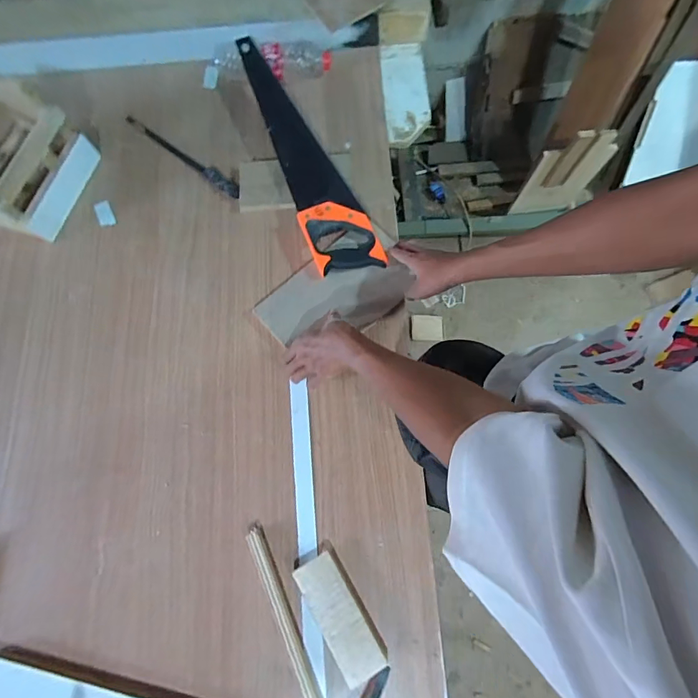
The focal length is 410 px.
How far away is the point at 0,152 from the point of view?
708mm

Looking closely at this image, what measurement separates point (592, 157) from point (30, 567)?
1.642 metres

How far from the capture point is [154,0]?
0.770 m

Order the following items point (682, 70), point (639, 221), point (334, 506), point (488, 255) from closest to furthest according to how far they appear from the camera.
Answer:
point (639, 221) < point (488, 255) < point (334, 506) < point (682, 70)

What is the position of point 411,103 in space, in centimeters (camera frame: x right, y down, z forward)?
(12.6, -49.2, 82.2)

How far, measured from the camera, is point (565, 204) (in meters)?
1.467

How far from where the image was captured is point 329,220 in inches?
27.48

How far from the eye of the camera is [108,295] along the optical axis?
73.8 cm

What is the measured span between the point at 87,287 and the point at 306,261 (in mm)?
391

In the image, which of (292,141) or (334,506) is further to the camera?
(292,141)

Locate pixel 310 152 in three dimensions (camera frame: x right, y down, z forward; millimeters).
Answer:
(-71, -356, 745)

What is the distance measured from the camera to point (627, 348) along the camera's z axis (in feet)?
1.114

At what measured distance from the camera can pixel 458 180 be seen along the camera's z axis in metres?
1.586

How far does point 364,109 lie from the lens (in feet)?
2.780

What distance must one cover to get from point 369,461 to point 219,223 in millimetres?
500

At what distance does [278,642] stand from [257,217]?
0.674m

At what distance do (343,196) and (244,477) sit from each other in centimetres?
50.0

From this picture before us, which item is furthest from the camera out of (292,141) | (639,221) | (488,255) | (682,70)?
(682,70)

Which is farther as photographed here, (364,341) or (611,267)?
(364,341)

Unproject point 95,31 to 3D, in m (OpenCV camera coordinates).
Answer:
(-0.500, -0.625, 0.806)

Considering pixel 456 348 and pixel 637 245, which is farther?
pixel 456 348

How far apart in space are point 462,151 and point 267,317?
1313mm

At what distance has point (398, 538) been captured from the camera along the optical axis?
1.971ft
